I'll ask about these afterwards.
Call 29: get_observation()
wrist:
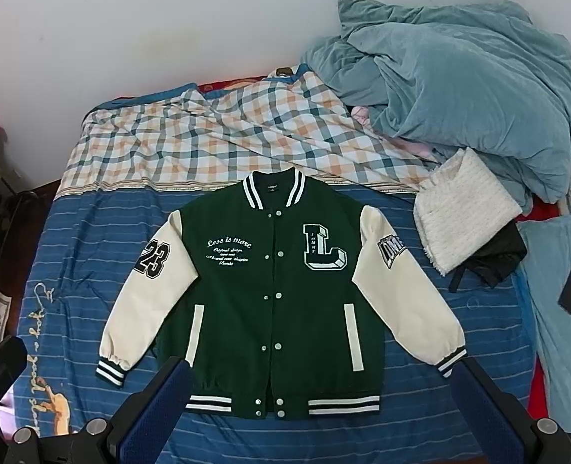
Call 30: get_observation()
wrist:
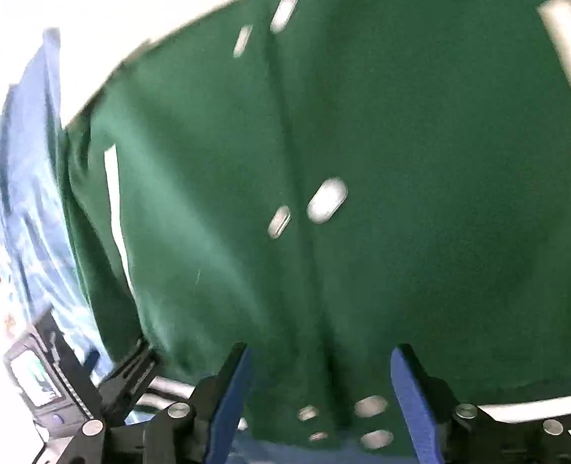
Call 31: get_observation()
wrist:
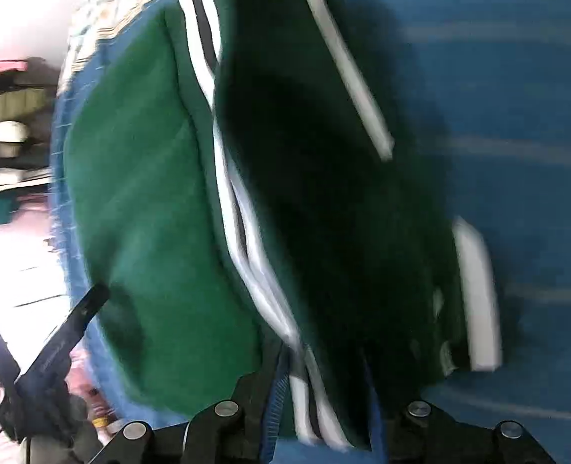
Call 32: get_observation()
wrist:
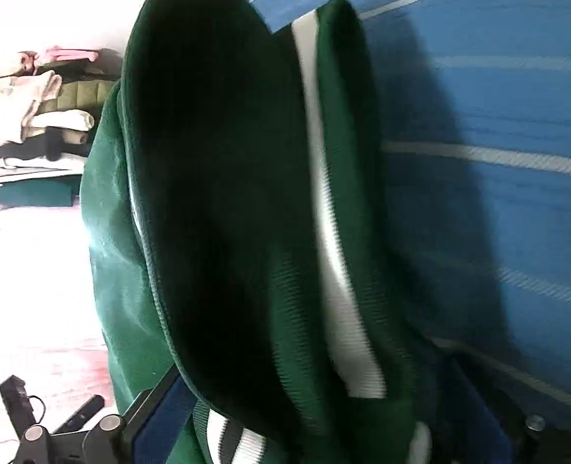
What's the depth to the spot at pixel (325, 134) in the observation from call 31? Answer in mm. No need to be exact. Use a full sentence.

Measured from the camera, the spot at pixel (325, 134) in the observation from call 31 is 94 millimeters away.

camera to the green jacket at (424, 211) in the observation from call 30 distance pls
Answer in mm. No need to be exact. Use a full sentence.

The green jacket at (424, 211) in the observation from call 30 sits 107 millimeters from the camera.

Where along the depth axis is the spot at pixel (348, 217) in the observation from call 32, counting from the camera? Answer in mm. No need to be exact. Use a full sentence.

Along the camera's viewing axis, the spot at pixel (348, 217) in the observation from call 32 is 77 millimeters out.

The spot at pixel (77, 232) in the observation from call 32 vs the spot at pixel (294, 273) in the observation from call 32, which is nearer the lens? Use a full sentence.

In the depth comparison of the spot at pixel (77, 232) in the observation from call 32 and the spot at pixel (294, 273) in the observation from call 32, the closer one is the spot at pixel (294, 273) in the observation from call 32.

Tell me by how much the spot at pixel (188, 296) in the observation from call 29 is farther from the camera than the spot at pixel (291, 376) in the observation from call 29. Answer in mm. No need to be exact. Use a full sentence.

With the spot at pixel (291, 376) in the observation from call 29 set to zero depth, the spot at pixel (188, 296) in the observation from call 29 sits at 119 millimeters.

